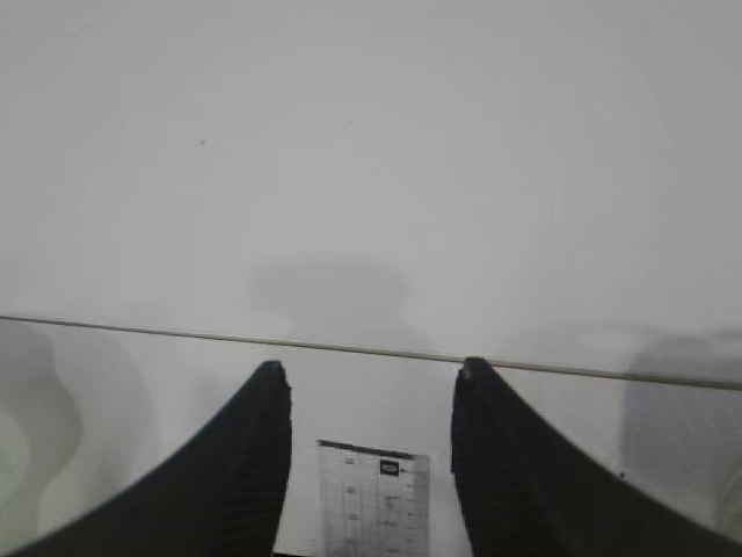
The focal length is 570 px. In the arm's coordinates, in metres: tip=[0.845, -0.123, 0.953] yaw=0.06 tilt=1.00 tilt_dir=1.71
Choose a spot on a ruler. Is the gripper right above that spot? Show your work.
Ruler: at (375, 487)
Where the gripper would land: (408, 512)
Gap right in the picture ~ -0.003 m
Gap up in the picture ~ -0.014 m (measured in the arm's xy plane; from this camera angle, the point appears above the landing spot)
Picture right, in the arm's axes = (cos(yaw), sin(yaw)) = (cos(0.06), sin(0.06)) = (0.998, 0.060)
Picture up, in the arm's axes = (-sin(yaw), cos(yaw)) = (-0.060, 0.998)
Move = gap right * picture right + gap up * picture up = -0.003 * (0.998, 0.060) + (-0.014) * (-0.060, 0.998) = (-0.002, -0.014) m
New position = tip + move = (0.845, -0.123) + (-0.002, -0.014) = (0.843, -0.137) m
Distance to move = sqrt((-0.002)**2 + (-0.014)**2) = 0.014 m
Lined up (within 0.02 m)? 0.014 < 0.02, so yes
